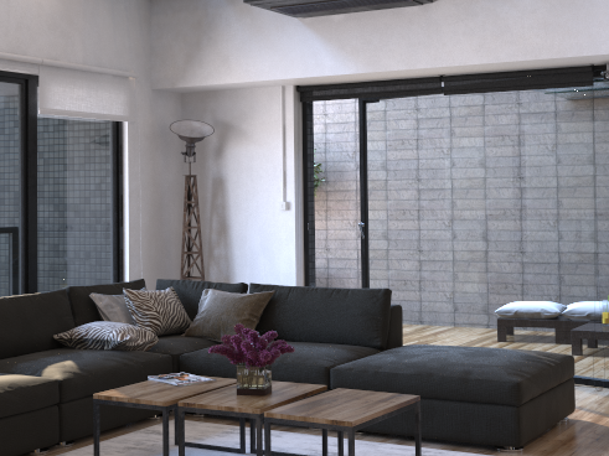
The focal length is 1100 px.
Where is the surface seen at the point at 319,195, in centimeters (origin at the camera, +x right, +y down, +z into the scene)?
(15, -35, 1152)

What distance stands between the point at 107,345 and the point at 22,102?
5.97ft

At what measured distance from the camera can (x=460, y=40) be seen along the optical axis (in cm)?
696

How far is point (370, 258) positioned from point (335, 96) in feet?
4.75

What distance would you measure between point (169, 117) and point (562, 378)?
3732 millimetres

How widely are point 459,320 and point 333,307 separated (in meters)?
1.79

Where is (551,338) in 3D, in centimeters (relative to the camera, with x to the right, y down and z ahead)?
(165, 74, 756)

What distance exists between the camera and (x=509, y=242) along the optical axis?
7.77 m

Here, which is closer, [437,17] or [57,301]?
[57,301]

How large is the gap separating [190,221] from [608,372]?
3107 mm

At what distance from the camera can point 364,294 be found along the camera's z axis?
21.5 ft

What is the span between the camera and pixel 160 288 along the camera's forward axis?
7225 millimetres

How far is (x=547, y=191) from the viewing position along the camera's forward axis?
7.54 m

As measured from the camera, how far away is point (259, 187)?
8144 millimetres

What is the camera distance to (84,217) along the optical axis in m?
7.57

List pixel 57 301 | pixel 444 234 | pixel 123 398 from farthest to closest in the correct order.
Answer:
pixel 444 234 → pixel 57 301 → pixel 123 398

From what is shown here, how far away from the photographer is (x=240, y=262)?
27.1 ft

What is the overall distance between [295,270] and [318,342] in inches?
57.9

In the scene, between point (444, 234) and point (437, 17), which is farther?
point (444, 234)

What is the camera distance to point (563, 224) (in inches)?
294

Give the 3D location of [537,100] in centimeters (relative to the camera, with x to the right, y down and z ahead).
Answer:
(159, -87, 756)

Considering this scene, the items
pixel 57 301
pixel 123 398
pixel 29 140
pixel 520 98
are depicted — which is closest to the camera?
pixel 123 398

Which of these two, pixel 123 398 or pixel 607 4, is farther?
pixel 607 4
